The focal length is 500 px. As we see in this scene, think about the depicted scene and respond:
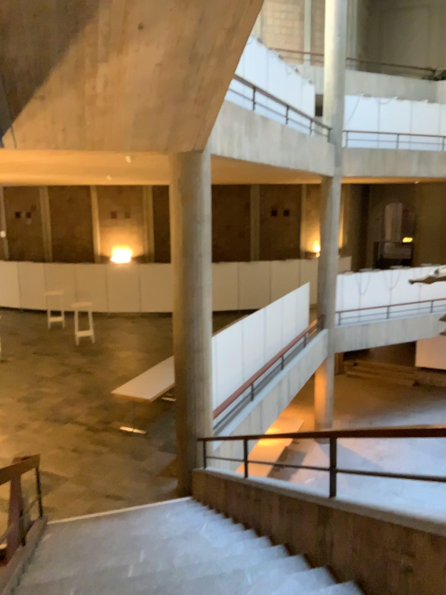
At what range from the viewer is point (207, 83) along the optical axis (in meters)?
4.80

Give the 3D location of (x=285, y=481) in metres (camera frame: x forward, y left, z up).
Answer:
(3.91, -0.50, -1.50)

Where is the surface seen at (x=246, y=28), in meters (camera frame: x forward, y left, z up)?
(4.52, -0.22, 2.39)

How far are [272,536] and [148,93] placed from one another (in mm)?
4070

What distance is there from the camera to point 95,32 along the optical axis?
4199 millimetres

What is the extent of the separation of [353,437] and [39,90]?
4187mm

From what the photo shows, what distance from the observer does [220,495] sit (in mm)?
4852

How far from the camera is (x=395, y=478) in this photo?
2.65m

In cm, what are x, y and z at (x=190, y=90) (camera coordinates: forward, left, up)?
(482, 31, 194)

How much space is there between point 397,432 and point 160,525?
297 centimetres

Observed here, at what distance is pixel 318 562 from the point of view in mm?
3166

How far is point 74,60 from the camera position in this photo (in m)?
4.46

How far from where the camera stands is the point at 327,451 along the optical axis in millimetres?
3246

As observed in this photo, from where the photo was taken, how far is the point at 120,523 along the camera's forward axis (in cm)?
478

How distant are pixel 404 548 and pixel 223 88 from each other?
4.18m

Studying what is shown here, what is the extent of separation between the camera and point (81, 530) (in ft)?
15.3
